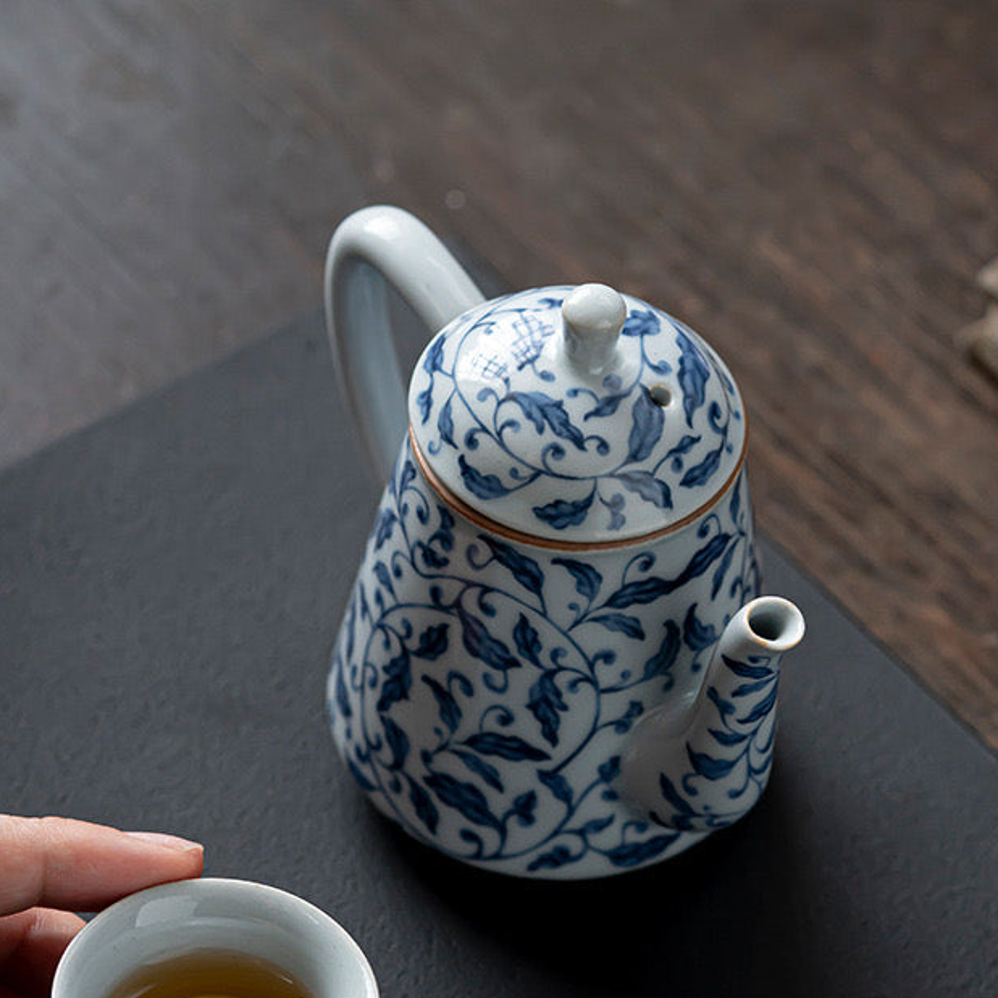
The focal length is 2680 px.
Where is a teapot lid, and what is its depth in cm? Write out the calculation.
Position in the image: (577, 415)
Edges: (409, 396), (742, 438)
Size in pixels = √((742 − 409)² + (438 − 396)²) = 336 px
Physical size ≈ 6.3 cm
Distance from the camera = focal length × physical size ÷ size in pixels = 2680 × 6.3 ÷ 336 = 50.2 cm
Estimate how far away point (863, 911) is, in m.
0.582
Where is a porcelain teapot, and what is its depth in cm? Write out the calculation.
Position in the image: (545, 570)
Edges: (414, 217), (617, 871)
Size in pixels = √((617 − 414)² + (871 − 217)²) = 685 px
Physical size ≈ 13.3 cm
Distance from the camera = focal length × physical size ÷ size in pixels = 2680 × 13.3 ÷ 685 = 52.0 cm
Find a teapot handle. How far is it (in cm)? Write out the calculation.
Position in the image: (367, 314)
Edges: (380, 478), (396, 207)
Size in pixels = √((396 − 380)² + (478 − 207)²) = 271 px
Physical size ≈ 5.7 cm
Distance from the camera = focal length × physical size ÷ size in pixels = 2680 × 5.7 ÷ 271 = 56.4 cm
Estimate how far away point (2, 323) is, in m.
0.698
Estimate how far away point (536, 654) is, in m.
0.518
